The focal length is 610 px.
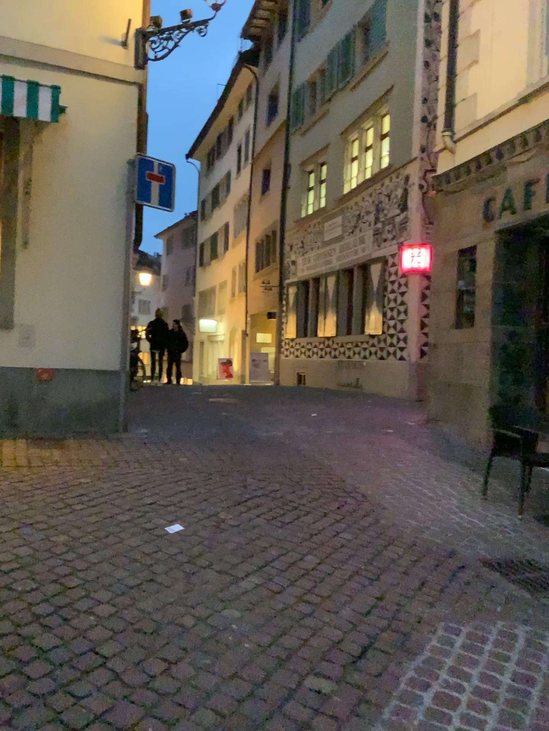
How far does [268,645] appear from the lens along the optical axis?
8.42 ft

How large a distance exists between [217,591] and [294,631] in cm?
48

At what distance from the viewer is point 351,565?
3488mm

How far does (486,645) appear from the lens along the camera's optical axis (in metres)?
2.72

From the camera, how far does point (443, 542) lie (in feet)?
13.2

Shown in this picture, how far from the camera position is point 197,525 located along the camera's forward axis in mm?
3875

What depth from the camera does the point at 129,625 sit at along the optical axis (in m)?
2.59

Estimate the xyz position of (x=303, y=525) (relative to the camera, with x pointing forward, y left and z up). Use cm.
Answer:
(408, -20, -113)

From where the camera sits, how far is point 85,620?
2602mm

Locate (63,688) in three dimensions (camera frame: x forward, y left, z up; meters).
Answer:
(2.14, 0.74, -1.17)

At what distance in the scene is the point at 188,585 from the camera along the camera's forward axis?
3020 mm

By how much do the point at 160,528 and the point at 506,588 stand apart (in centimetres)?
205

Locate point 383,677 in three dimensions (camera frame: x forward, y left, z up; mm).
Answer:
(2408, -436, -1268)

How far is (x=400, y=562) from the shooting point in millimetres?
3615
